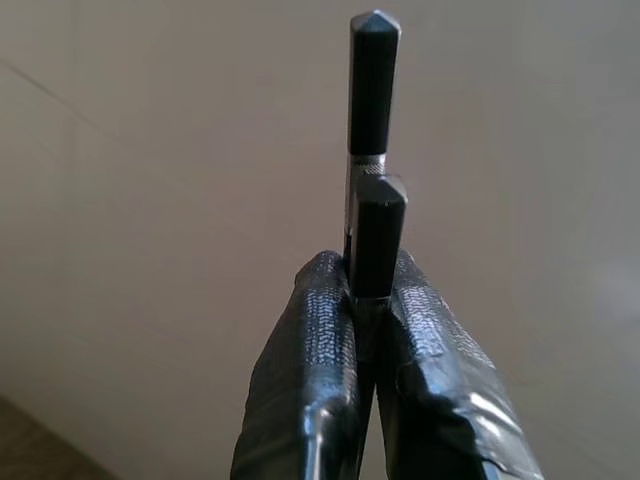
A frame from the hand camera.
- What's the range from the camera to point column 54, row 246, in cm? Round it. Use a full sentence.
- Point column 54, row 246 sits 42 centimeters from the camera.
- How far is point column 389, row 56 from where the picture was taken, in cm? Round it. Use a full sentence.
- From the lens, point column 389, row 56 is about 7 centimeters away.
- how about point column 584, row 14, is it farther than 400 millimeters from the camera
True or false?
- false
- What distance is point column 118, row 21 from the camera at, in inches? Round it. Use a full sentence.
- Point column 118, row 21 lies at roughly 10 inches from the camera.
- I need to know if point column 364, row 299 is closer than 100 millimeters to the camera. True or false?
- true
